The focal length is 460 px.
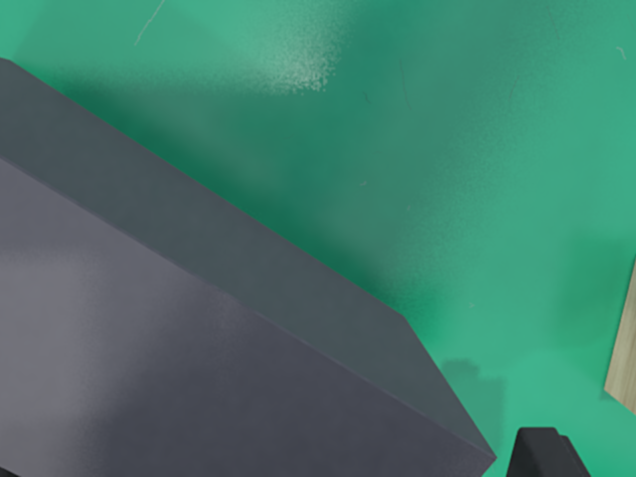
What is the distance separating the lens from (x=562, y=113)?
0.12 metres

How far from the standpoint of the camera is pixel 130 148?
106 mm

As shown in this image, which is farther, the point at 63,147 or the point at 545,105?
the point at 545,105

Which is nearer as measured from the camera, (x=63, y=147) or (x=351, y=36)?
(x=63, y=147)

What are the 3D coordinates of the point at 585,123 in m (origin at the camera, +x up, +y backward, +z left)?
(0.030, -0.124, -0.070)

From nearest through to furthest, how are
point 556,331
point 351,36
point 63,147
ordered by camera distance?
1. point 63,147
2. point 351,36
3. point 556,331

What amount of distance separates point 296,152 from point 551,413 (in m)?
0.11

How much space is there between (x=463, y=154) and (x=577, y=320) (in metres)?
0.06

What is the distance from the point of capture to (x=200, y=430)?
0.07 meters

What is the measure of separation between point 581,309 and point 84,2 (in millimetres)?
155

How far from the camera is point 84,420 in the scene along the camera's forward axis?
68mm

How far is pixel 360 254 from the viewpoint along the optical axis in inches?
5.01

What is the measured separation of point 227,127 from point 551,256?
96mm

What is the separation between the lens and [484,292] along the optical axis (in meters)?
0.13

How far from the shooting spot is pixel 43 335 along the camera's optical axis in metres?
0.07

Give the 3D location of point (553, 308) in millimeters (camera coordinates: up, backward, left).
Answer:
(-20, -135, -68)

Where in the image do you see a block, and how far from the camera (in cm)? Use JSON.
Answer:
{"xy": [124, 304], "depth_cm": 6.4}

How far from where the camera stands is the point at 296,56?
11.4cm
